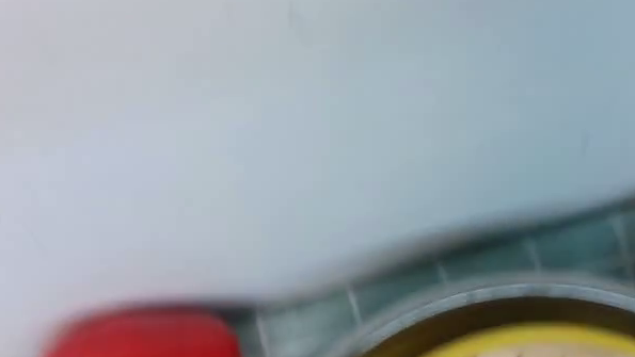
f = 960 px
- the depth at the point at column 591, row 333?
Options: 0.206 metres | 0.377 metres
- 0.377 metres
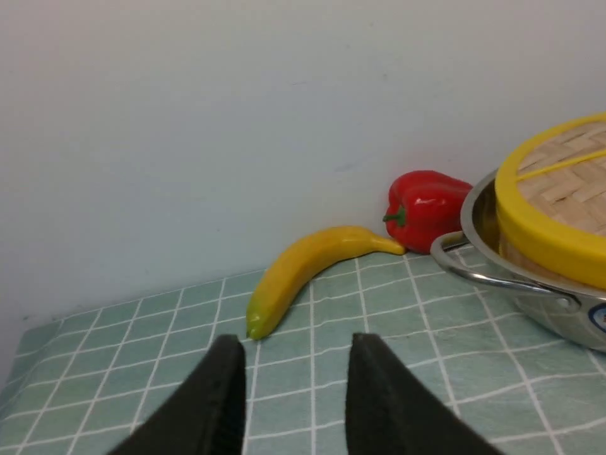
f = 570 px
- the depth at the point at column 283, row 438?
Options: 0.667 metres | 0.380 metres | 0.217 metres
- 0.380 metres
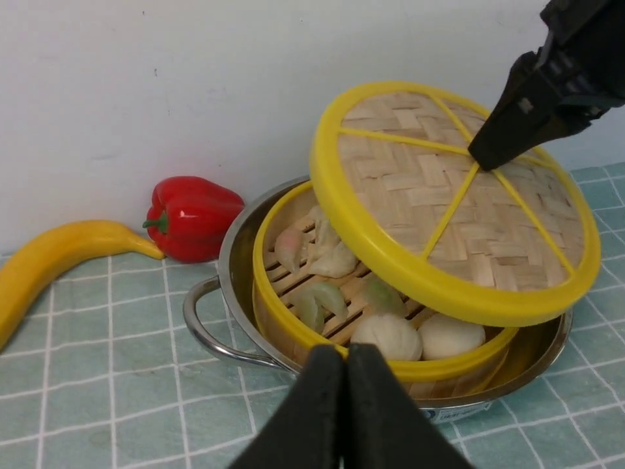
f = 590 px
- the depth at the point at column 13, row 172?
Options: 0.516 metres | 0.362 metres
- 0.516 metres
